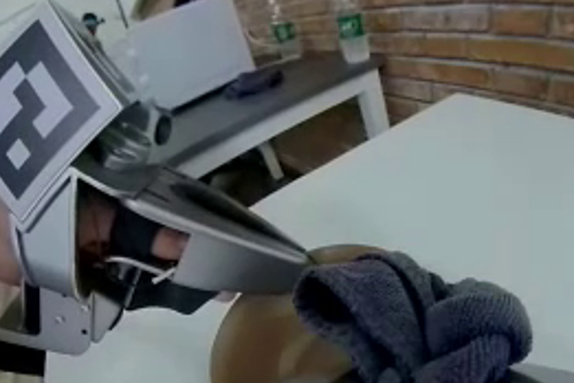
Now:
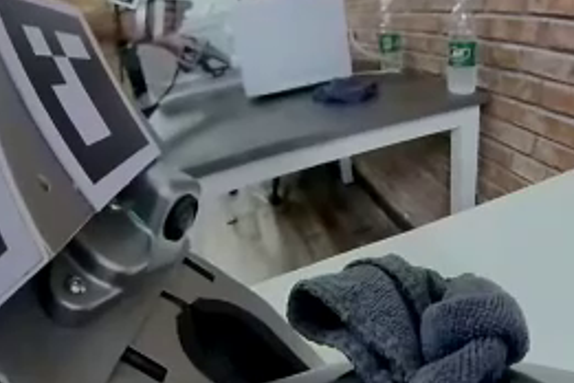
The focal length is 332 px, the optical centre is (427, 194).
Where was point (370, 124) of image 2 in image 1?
[280, 107]
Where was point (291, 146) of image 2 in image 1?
[215, 142]
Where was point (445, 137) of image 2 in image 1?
[353, 104]
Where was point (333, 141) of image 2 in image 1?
[248, 131]
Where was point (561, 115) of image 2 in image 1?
[447, 59]
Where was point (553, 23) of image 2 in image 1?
out of view
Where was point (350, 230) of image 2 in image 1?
hidden
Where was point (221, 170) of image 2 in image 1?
hidden
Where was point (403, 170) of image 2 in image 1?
[327, 150]
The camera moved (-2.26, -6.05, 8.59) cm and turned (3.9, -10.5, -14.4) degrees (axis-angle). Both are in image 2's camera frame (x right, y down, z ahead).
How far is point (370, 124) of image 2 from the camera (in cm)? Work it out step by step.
In image 1: (280, 107)
Lens distortion: too large to triangulate
Depth by eye ≈ 63.5 cm
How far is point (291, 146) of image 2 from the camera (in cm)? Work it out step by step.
In image 1: (215, 142)
Lens distortion: too large to triangulate
Depth by eye ≈ 58.0 cm
